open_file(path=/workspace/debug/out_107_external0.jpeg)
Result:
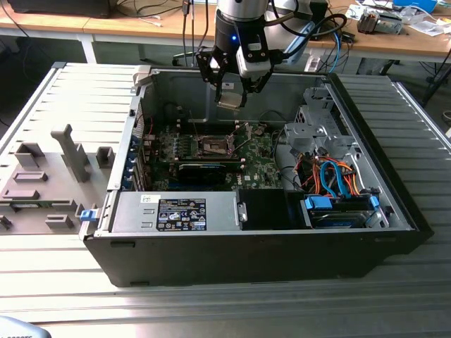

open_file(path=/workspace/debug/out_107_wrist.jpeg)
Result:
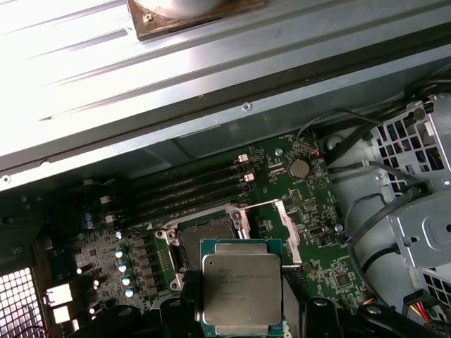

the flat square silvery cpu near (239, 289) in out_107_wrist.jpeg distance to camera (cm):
15.0
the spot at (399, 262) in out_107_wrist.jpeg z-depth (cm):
29.3
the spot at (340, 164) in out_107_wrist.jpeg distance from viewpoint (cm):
31.4
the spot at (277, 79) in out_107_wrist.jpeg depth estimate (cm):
15.3
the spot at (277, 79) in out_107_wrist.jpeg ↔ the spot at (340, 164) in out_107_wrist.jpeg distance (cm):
19.5
